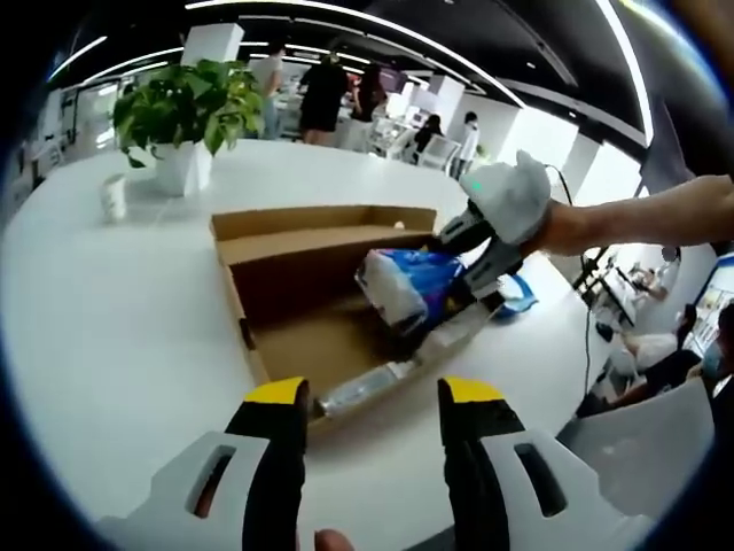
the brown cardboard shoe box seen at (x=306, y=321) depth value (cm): 27.2
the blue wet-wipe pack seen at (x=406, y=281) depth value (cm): 23.5
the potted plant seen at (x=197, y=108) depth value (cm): 25.7
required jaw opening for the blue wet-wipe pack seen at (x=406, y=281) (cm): 10.2
